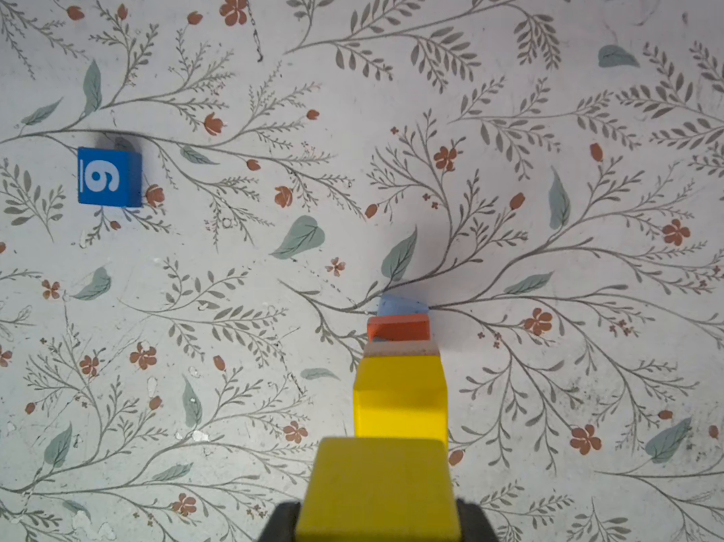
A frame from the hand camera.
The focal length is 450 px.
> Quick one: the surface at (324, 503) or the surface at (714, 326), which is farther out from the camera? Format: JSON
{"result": "surface at (714, 326)"}
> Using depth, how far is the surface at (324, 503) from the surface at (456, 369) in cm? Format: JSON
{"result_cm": 19.7}
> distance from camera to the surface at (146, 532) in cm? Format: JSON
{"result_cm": 30.4}
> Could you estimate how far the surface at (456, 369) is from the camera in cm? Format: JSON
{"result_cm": 27.4}
